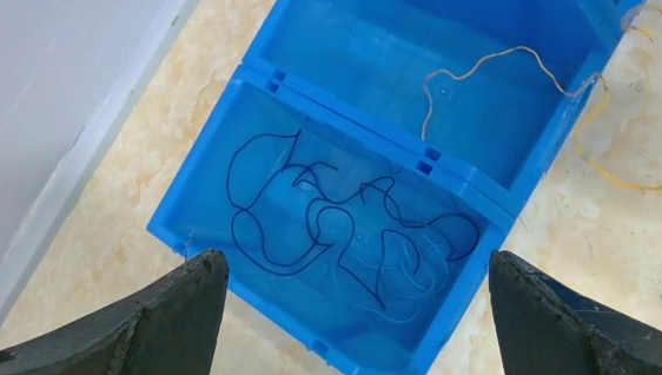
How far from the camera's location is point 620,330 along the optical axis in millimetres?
85

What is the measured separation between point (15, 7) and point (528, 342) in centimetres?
51.9

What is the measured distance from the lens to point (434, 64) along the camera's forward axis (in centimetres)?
46.7

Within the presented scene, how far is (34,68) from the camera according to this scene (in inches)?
20.02

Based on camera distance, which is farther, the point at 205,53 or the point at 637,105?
the point at 205,53

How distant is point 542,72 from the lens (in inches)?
16.99

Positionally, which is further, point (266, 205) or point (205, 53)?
point (205, 53)

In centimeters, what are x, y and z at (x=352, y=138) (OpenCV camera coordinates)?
(1.6, -3.5, 37.0)

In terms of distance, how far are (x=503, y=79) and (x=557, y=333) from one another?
1.265ft

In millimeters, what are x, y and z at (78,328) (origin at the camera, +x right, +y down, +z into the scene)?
(-45, 25, 92)

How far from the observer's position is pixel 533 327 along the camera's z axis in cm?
10.7

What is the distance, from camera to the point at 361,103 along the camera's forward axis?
48.3cm

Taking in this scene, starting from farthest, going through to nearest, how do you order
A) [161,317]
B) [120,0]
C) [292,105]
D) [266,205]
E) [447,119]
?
[120,0] → [266,205] → [447,119] → [292,105] → [161,317]

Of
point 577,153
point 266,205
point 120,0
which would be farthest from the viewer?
point 120,0

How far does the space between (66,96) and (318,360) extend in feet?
1.249

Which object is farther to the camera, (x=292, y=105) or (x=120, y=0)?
(x=120, y=0)

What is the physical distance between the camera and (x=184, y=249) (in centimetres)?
39.4

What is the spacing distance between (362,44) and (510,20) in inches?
5.71

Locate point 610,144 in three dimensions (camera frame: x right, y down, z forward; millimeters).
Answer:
(230, -35, 407)

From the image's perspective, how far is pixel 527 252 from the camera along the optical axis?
414 millimetres

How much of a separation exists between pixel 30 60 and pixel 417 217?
1.306ft

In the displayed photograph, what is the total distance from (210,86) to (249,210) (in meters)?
0.152

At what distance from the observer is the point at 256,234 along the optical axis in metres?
0.493
